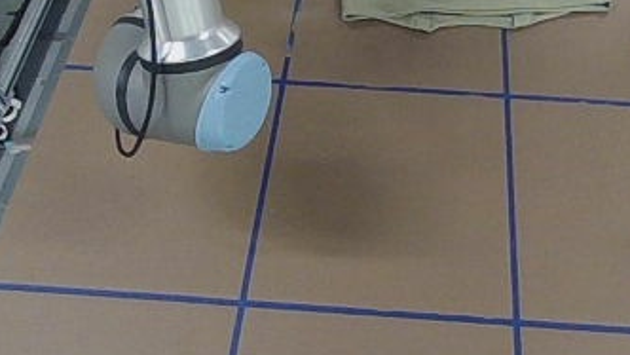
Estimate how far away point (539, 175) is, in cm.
114.9
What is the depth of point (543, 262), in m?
1.059
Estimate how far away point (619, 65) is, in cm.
127.9
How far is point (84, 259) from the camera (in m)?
1.060
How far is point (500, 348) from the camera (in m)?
0.986
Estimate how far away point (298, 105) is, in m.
1.225
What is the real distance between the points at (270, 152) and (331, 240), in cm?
18.9
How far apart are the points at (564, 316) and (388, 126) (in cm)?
41.4
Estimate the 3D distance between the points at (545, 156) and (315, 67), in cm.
43.3
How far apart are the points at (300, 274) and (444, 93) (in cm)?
40.8
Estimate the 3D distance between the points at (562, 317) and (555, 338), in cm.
3.3
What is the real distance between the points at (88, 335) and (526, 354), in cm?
62.1
